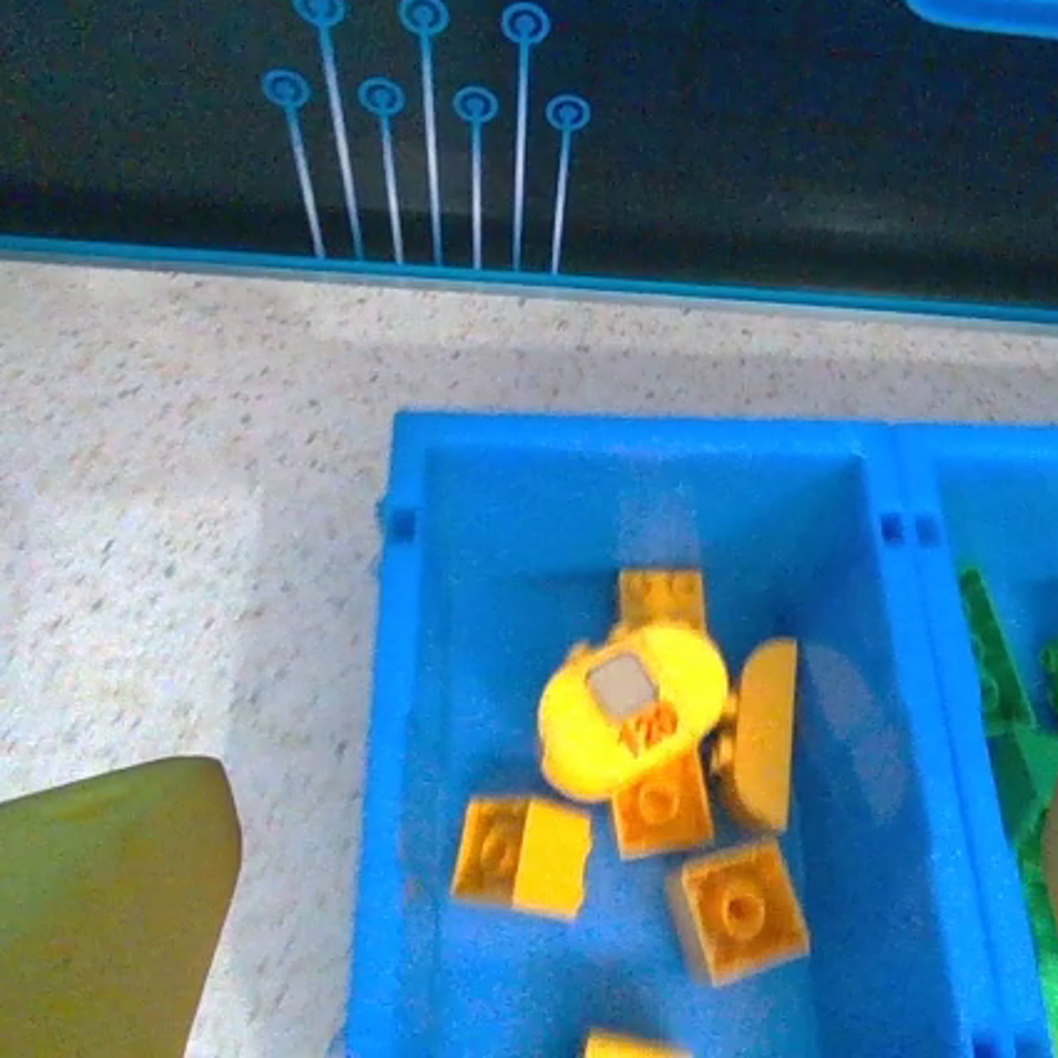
- The yellow lego seen at (526, 845): how wide? (in cm)
= 4.1
- Estimate the distance from the camera to the yellow lego seen at (526, 845). (in cm)
= 30.8
